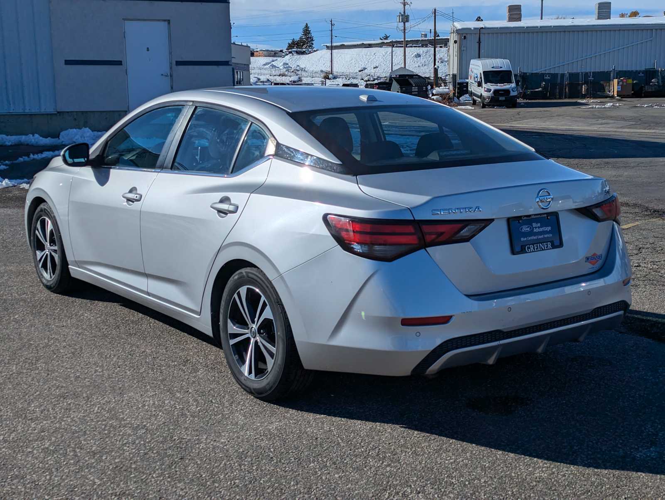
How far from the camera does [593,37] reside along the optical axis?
58562mm

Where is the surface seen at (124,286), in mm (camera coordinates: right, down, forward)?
(-1369, 243, 4965)

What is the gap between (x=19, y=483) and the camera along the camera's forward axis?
3.10m

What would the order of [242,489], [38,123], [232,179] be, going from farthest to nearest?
[38,123]
[232,179]
[242,489]

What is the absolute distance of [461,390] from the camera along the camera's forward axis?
4062mm

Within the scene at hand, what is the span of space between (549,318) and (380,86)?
133ft

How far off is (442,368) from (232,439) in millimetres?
1020

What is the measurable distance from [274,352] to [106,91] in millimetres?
18018

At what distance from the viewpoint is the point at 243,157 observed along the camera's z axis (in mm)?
4129

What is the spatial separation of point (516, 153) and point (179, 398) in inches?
87.9

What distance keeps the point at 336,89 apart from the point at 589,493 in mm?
2865

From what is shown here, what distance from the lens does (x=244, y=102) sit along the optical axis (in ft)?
14.2

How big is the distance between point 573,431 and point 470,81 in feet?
161

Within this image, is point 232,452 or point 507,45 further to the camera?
point 507,45

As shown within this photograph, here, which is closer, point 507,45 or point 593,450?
point 593,450

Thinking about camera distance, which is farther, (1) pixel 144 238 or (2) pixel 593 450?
(1) pixel 144 238

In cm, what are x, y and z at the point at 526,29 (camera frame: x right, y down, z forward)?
(1485, -1690, 5766)

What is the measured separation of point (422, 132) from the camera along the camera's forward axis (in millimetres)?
4320

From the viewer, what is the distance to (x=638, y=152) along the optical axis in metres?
17.0

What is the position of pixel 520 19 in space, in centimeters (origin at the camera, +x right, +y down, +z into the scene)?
(1799, -2205, 7200)

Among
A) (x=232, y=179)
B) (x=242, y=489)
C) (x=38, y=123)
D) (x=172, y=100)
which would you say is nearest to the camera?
(x=242, y=489)

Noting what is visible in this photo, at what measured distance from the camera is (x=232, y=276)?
4.00 m

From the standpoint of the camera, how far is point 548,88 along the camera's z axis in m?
54.8
